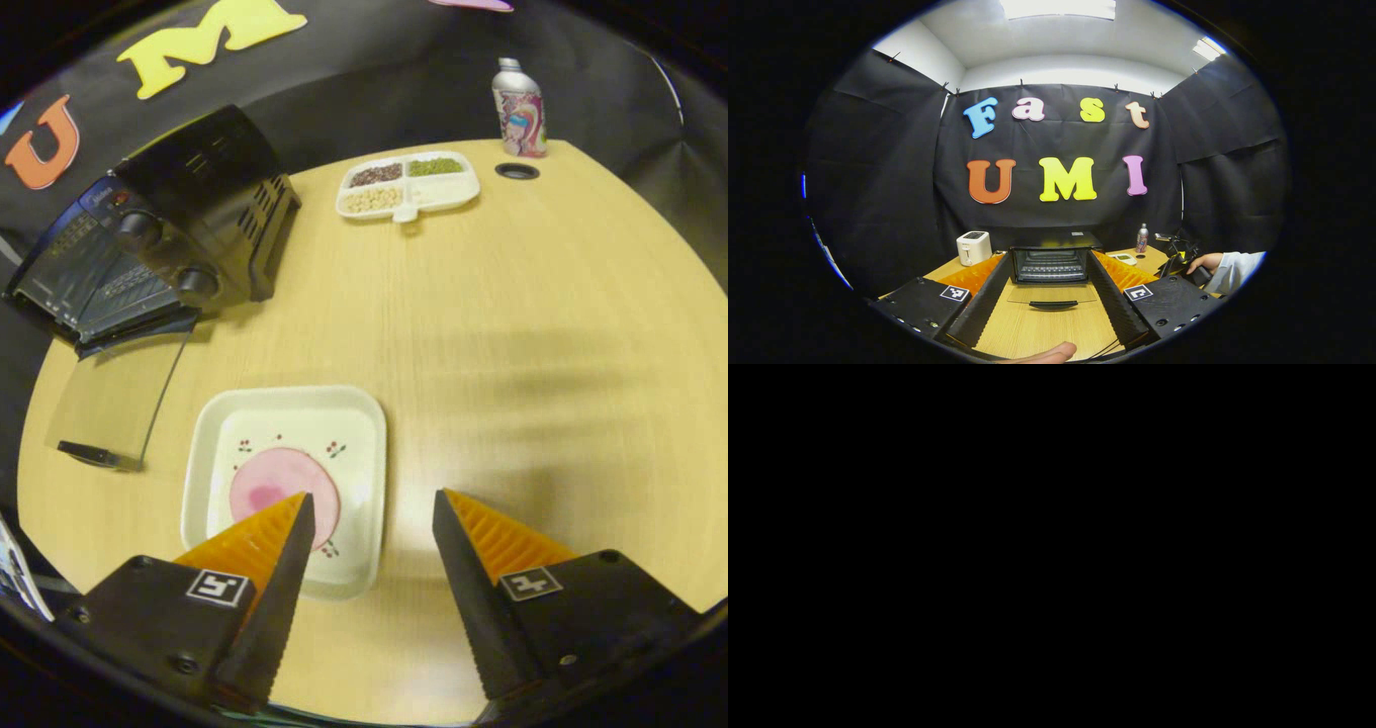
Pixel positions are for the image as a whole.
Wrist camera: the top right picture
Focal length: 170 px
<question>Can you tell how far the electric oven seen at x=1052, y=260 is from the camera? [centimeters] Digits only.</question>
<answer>63.0</answer>
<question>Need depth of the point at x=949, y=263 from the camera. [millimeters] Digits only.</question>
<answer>562</answer>
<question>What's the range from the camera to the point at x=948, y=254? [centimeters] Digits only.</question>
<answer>85.2</answer>
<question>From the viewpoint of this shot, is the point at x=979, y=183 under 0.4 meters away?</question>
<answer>nope</answer>
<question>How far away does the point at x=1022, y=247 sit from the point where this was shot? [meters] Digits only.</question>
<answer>0.478</answer>
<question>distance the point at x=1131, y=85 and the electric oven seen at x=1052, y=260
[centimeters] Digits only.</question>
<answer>173.5</answer>
